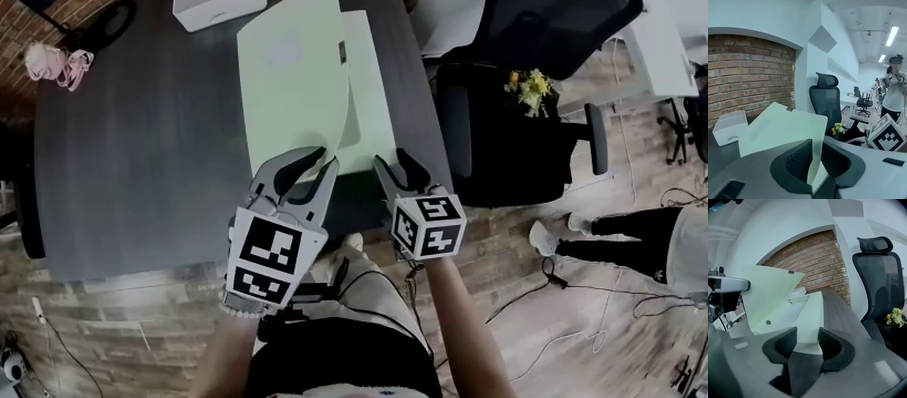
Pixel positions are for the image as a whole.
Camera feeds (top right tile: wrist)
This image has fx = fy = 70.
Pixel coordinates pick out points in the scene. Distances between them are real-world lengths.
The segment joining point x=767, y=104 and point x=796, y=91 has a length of 14.3 inches.
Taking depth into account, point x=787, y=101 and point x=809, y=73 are 16.1 inches apart.
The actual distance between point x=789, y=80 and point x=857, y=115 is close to 105.2 inches.
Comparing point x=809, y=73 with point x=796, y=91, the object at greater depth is point x=796, y=91.
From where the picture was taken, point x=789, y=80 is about 32.9 inches away.
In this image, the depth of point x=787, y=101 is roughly 33.5 inches.
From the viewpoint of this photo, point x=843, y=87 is 98.4 inches away.
